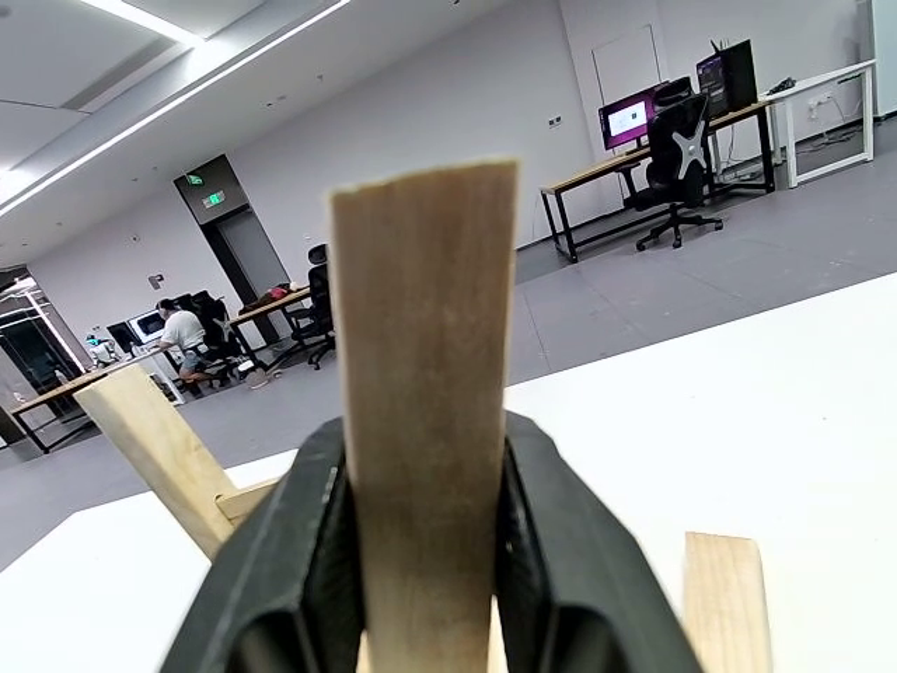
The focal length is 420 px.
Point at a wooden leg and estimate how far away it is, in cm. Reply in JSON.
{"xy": [422, 274], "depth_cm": 5.8}
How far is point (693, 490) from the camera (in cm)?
28.5
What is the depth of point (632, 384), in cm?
41.4
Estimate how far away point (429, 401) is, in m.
0.063
